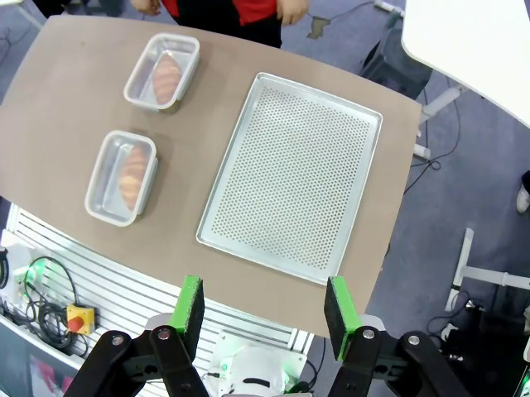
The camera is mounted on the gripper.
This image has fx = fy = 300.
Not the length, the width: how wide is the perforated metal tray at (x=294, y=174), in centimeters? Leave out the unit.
30.9
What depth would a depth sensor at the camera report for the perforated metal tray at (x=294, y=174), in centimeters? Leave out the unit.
63.7
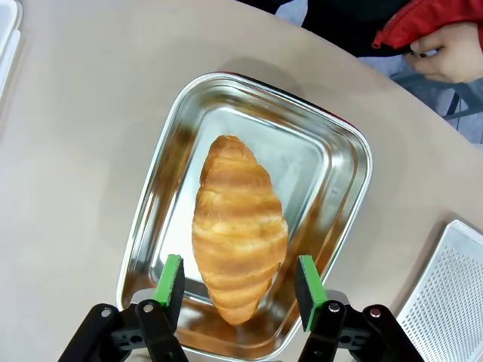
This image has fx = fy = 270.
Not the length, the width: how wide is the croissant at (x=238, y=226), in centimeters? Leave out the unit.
6.6
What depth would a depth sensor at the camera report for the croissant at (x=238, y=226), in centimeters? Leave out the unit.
17.1
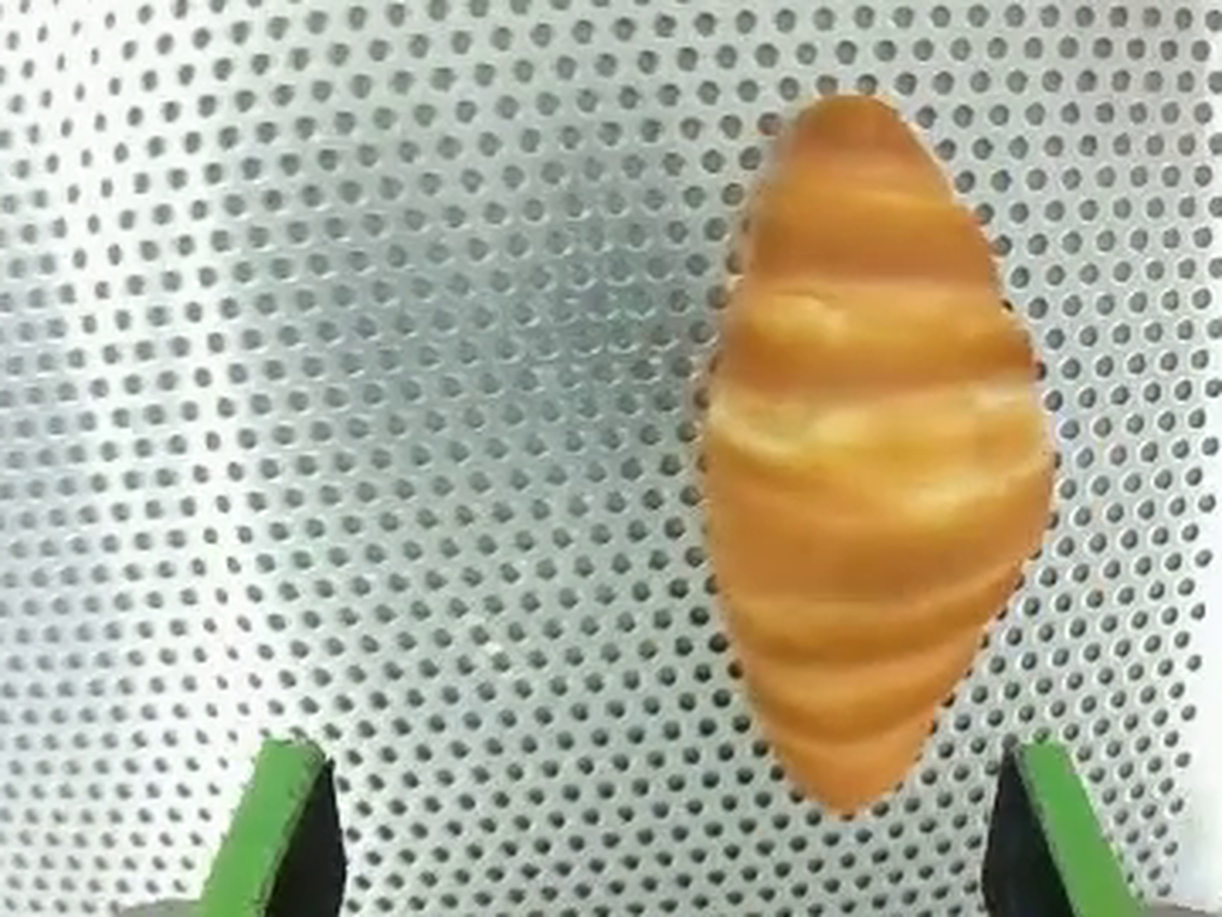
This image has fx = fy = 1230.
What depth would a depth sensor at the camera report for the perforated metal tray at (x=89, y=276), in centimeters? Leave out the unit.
24.0
